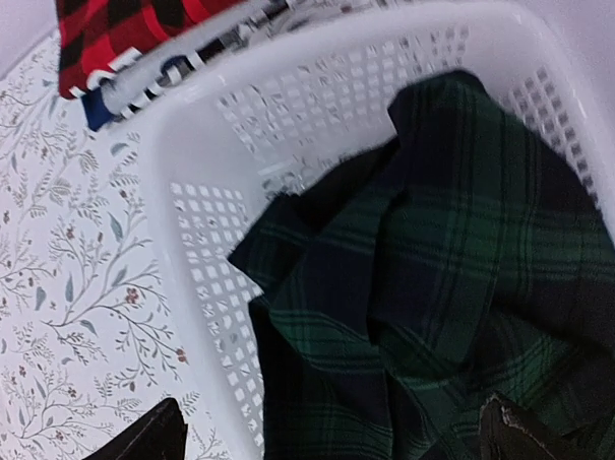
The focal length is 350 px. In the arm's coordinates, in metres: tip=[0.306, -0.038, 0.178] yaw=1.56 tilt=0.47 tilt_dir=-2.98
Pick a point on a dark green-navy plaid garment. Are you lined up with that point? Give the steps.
Dark green-navy plaid garment: pixel (447, 305)
Where the gripper would land: (345, 341)
Offset right in the image: about 0.050 m
Offset up in the image: about 0.023 m
Image right, in the arm's axes = (cos(yaw), sin(yaw)) = (cos(1.56), sin(1.56)) = (0.011, 1.000)
Image up, in the arm's axes = (-sin(yaw), cos(yaw)) = (-1.000, 0.011)
Move = offset right * image right + offset up * image up = 0.050 * (0.011, 1.000) + 0.023 * (-1.000, 0.011) = (-0.022, 0.050) m
Target = tip + move = (0.306, -0.038) + (-0.022, 0.050) = (0.284, 0.012) m
Length of the move = sqrt((-0.022)^2 + 0.050^2) = 0.055 m
Lined up (within 0.02 m)? 0.055 >= 0.02, so no
